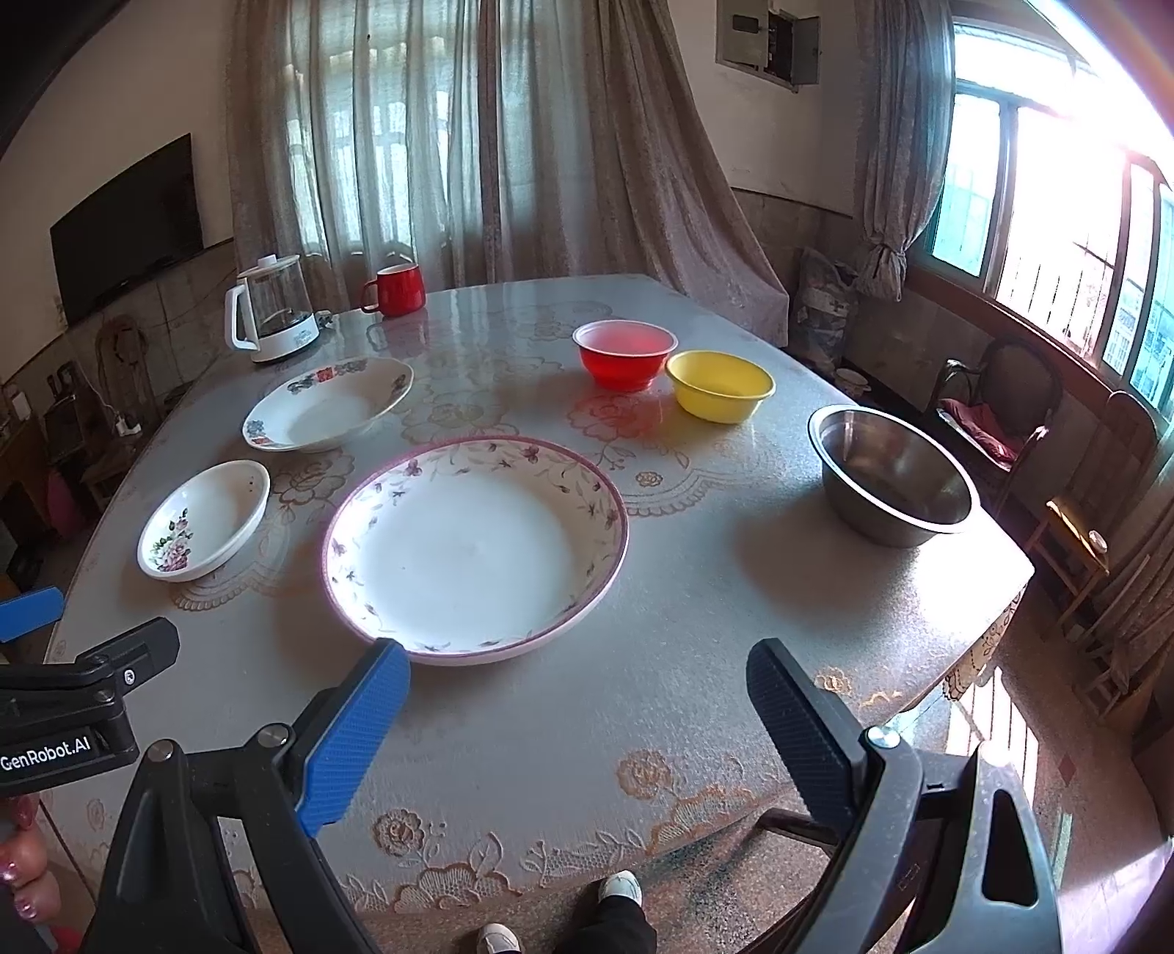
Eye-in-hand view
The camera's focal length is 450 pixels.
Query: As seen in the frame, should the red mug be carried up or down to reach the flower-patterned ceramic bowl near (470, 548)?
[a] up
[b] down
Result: b
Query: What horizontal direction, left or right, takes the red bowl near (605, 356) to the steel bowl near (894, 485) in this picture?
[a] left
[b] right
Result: b
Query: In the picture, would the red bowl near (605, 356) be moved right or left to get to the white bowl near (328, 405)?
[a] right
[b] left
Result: b
